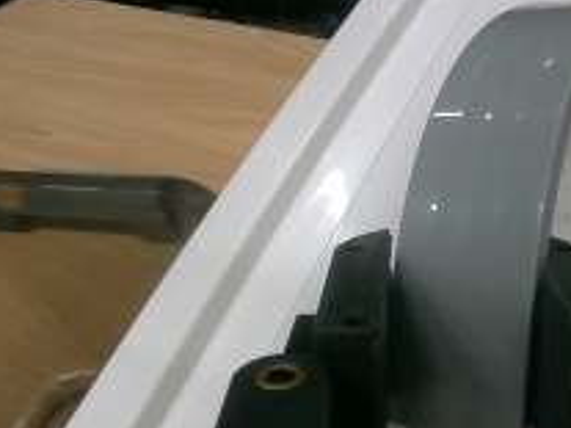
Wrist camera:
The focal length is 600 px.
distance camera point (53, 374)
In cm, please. 35.1 cm
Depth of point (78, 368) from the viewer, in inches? 13.8 in
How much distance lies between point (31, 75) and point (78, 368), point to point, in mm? 348 mm
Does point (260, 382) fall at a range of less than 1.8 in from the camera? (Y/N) N
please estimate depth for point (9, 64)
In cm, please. 62.6 cm
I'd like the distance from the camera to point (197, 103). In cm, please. 51.7 cm
